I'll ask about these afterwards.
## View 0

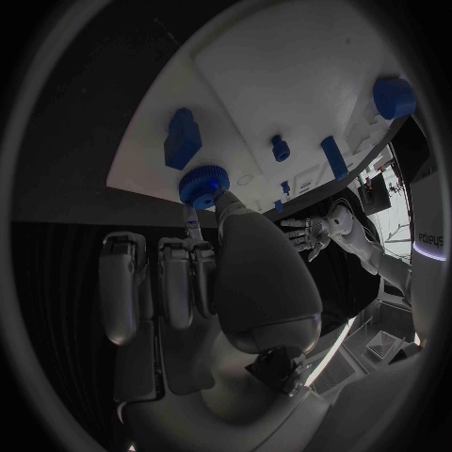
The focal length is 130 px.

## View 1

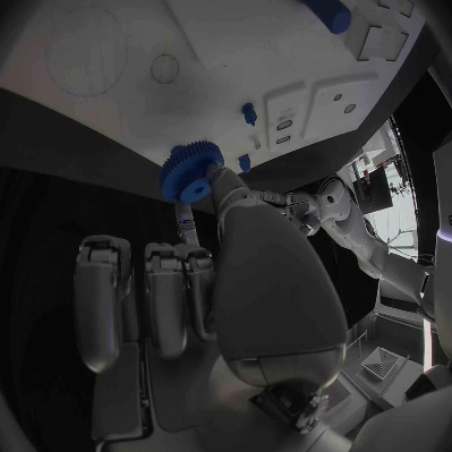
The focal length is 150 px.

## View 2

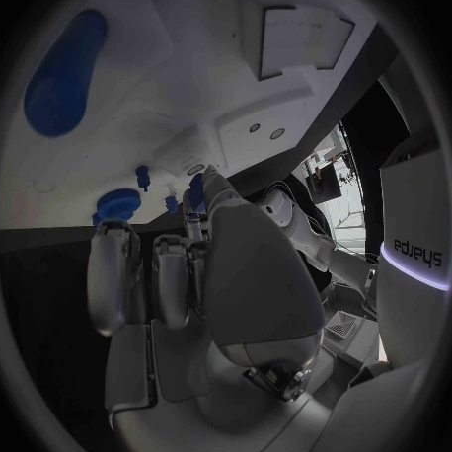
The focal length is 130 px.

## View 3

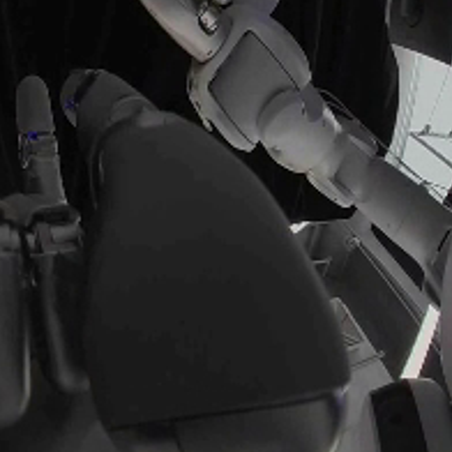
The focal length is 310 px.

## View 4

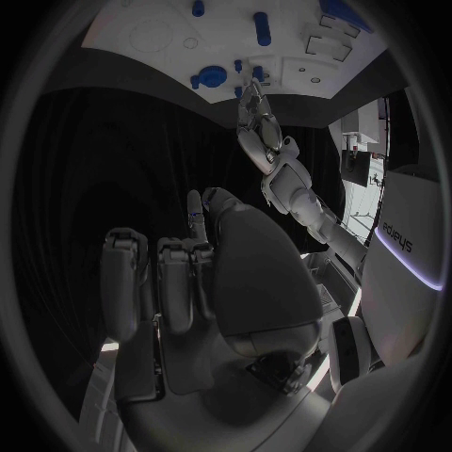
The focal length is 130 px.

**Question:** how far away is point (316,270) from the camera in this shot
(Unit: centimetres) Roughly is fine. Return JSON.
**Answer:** {"estimate_cm": 260}

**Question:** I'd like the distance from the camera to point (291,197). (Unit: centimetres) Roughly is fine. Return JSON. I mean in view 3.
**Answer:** {"estimate_cm": 155}

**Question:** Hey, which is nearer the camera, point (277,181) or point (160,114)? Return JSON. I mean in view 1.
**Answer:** {"estimate": "point (160,114)"}

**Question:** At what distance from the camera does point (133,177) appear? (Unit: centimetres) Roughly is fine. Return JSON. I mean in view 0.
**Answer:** {"estimate_cm": 10}

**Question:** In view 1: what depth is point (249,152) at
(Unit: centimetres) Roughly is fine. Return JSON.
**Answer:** {"estimate_cm": 26}

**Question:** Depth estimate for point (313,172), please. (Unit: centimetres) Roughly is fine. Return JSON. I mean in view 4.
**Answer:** {"estimate_cm": 111}

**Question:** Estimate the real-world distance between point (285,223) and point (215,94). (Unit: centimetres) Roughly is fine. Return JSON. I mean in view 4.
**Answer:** {"estimate_cm": 115}

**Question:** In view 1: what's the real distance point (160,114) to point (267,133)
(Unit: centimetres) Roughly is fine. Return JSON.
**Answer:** {"estimate_cm": 15}

